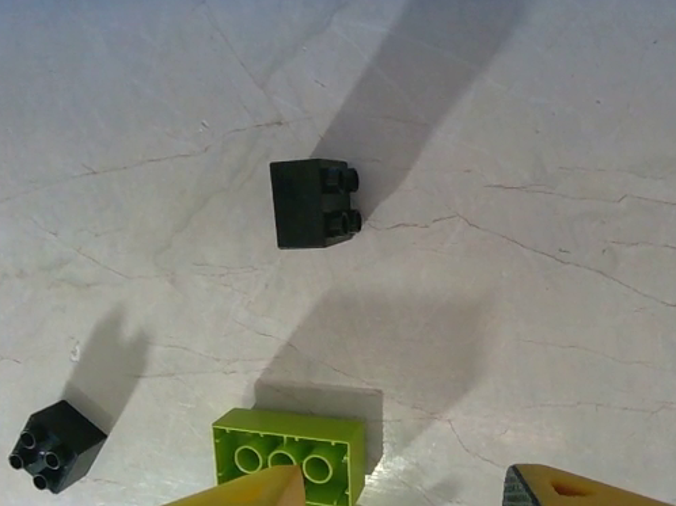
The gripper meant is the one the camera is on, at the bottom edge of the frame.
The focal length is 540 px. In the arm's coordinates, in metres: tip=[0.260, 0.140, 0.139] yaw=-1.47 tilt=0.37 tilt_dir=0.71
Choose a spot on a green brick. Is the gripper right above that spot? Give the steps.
Green brick: at (254, 440)
Spot straight below the gripper: (471, 329)
Error right in the image: about -0.092 m
Error up in the image: about -0.050 m
Image right, in the arm's axes = (cos(yaw), sin(yaw)) = (cos(-1.47), sin(-1.47)) = (0.101, -0.995)
Image up, in the arm's axes = (-sin(yaw), cos(yaw)) = (0.995, 0.101)
Move = error right * image right + error up * image up = -0.092 * (0.101, -0.995) + (-0.050) * (0.995, 0.101) = (-0.059, 0.086) m
Target = tip + move = (0.260, 0.140) + (-0.059, 0.086) = (0.201, 0.226) m
Length of the move = sqrt((-0.059)^2 + 0.086^2) = 0.104 m
Lined up (within 0.02 m)? 0.104 >= 0.02, so no
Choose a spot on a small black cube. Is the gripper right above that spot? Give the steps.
Small black cube: at (314, 213)
Spot straight below the gripper: (471, 329)
Error right in the image: about -0.053 m
Error up in the image: about 0.048 m
Image right, in the arm's axes = (cos(yaw), sin(yaw)) = (cos(-1.47), sin(-1.47)) = (0.101, -0.995)
Image up, in the arm's axes = (-sin(yaw), cos(yaw)) = (0.995, 0.101)
Move = error right * image right + error up * image up = -0.053 * (0.101, -0.995) + 0.048 * (0.995, 0.101) = (0.042, 0.058) m
Target = tip + move = (0.260, 0.140) + (0.042, 0.058) = (0.302, 0.198) m
Length of the move = sqrt(0.042^2 + 0.058^2) = 0.072 m
Lined up (within 0.02 m)? 0.072 >= 0.02, so no
